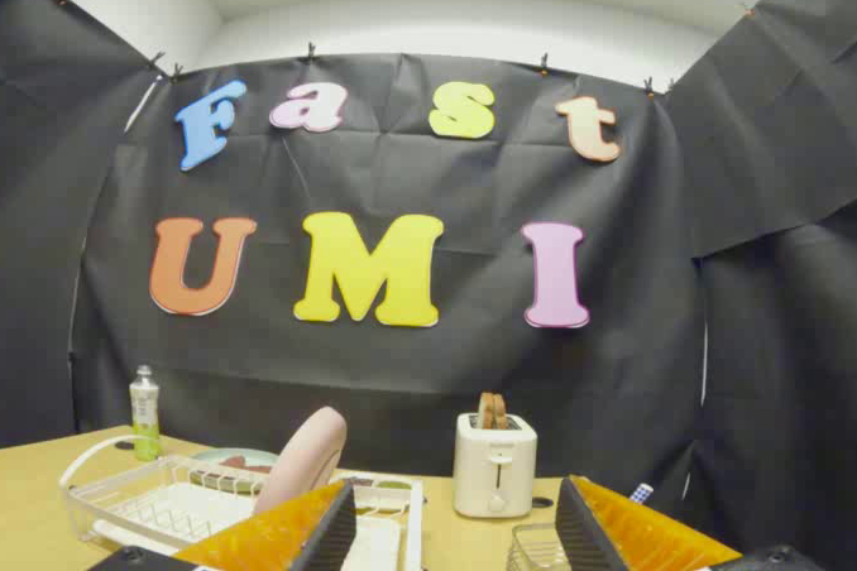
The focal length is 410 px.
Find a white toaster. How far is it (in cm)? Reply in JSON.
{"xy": [494, 465], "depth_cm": 57.1}
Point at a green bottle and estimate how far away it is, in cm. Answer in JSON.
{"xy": [145, 413], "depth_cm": 58.4}
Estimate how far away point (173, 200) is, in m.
0.867
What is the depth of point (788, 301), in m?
0.649
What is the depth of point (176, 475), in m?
0.490
